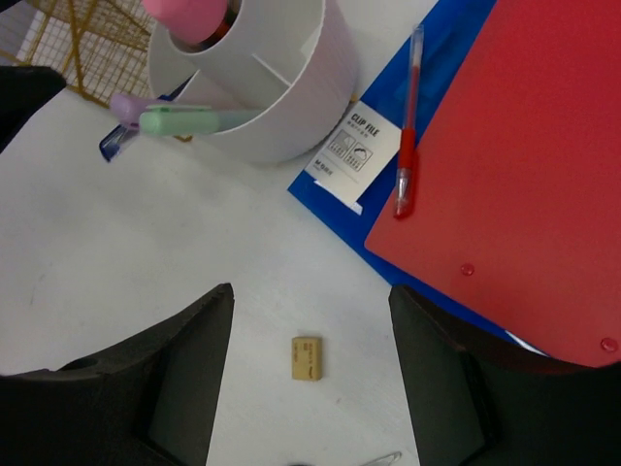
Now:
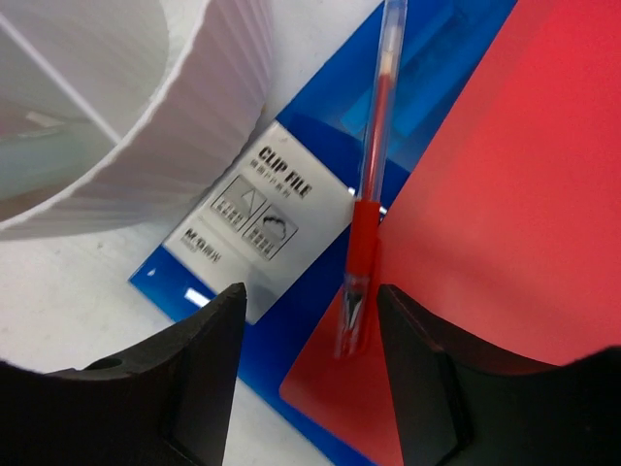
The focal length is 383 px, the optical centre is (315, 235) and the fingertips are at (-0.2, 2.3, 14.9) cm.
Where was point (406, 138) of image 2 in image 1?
[430, 98]
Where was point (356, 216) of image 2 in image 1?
[401, 139]
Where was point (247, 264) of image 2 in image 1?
[346, 175]
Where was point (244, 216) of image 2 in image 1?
[344, 150]
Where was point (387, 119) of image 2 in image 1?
[416, 87]
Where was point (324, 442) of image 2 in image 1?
[391, 276]
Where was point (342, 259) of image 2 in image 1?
[397, 166]
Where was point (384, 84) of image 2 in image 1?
[414, 71]
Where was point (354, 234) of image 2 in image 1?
[401, 148]
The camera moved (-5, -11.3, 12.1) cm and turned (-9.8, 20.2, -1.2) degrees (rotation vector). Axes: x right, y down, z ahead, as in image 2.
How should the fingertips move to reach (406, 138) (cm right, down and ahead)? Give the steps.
Same point in image 1: (430, 98)
Lens distortion: small
With the camera's turn undone = (430, 98) rotated by (9.8, -20.2, 1.2) degrees = (298, 27)
Parallax in y = 27 - 138 = -111 px
Pixels from centre = 27 - 235 = -208 px
Depth = (focal length * move down - pixels from centre * move ahead) / parallax = (383 * (-11.3) - (-208) * 12.1) / (-111) = (-4327.9 - (-2516.8)) / (-111) = -1811.1 / (-111) = 16.3 cm
Right of the camera = (x - centre x) * depth / focal length = (406 - 315) * 16.3 / 383 = 3.9 cm
Down from the camera = (y - centre y) * depth / focal length = (138 - 235) * 16.3 / 383 = -4.1 cm
Offset = (right, down, depth) - fingertips = (3.9, -4.1, 16.3) - (-0.2, 2.3, 14.9) = (4.1, -6.4, 1.4) cm
Would closing now pinch that exact spot? no
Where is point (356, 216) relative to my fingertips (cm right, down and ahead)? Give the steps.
Same point in image 1: (401, 139)
Lens distortion: small
With the camera's turn undone = (401, 139) rotated by (9.8, -20.2, 1.2) degrees = (268, 68)
Parallax in y = 68 - 216 = -148 px
Pixels from centre = 68 - 235 = -167 px
Depth = (focal length * move down - pixels from centre * move ahead) / parallax = (383 * (-11.3) - (-167) * 12.1) / (-148) = (-4327.9 - (-2020.7)) / (-148) = -2307.2 / (-148) = 15.6 cm
Right of the camera = (x - centre x) * depth / focal length = (356 - 315) * 15.6 / 383 = 1.7 cm
Down from the camera = (y - centre y) * depth / focal length = (216 - 235) * 15.6 / 383 = -0.8 cm
Offset = (right, down, depth) - fingertips = (1.7, -0.8, 15.6) - (-0.2, 2.3, 14.9) = (1.9, -3.1, 0.7) cm
Would closing now pinch that exact spot? no
